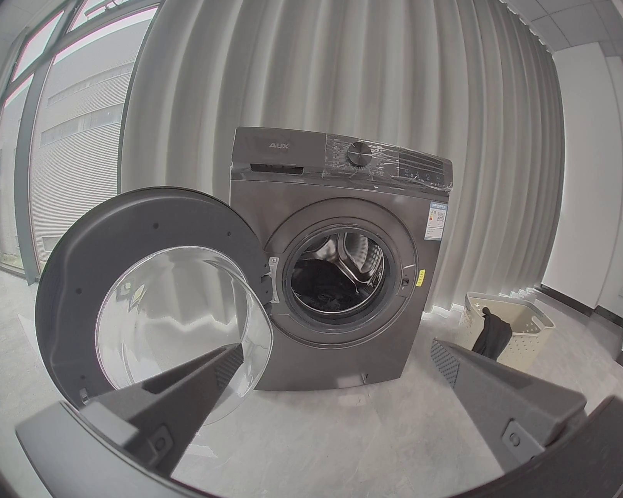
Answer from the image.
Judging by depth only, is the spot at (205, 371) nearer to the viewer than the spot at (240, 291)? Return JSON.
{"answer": true}
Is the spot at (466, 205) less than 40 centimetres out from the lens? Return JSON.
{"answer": false}
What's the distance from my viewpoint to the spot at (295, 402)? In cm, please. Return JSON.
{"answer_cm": 60.8}
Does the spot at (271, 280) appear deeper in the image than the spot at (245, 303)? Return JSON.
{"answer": true}
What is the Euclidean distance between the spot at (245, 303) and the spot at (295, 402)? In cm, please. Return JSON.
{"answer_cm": 51.2}
